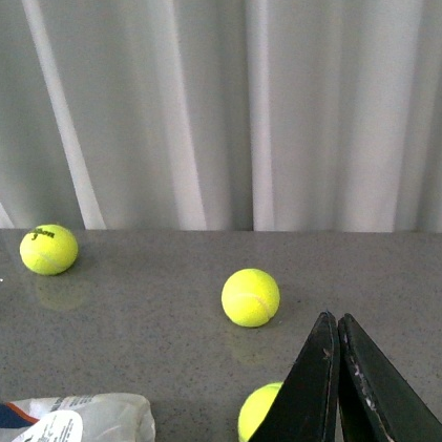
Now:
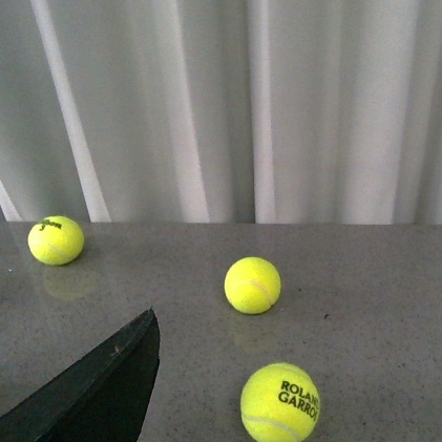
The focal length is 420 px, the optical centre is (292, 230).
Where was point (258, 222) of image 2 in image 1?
[257, 229]
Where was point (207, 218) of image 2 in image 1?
[204, 226]
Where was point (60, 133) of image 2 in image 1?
[53, 138]
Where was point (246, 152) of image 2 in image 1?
[244, 158]
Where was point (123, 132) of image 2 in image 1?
[118, 138]
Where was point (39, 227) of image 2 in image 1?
[31, 236]
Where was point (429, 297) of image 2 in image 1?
[432, 309]
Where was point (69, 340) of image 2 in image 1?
[61, 355]
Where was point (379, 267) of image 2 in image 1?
[380, 277]
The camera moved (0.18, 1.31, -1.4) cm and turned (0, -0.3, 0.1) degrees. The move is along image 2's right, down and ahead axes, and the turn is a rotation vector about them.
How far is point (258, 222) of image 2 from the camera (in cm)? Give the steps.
In image 1: (257, 229)
Lens distortion: small
Without the rotation = (257, 229) rotated by (0, 0.3, -0.1) degrees = (259, 229)
Parallax in y = 229 − 222 = 7 px, too small to triangulate
Estimated depth ≈ 72.9 cm
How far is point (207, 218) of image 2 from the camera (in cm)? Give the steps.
In image 1: (204, 226)
Lens distortion: small
Without the rotation = (204, 226) rotated by (0, 0.3, -0.1) degrees = (206, 226)
Parallax in y = 226 − 218 = 8 px, too small to triangulate
Estimated depth ≈ 71.6 cm
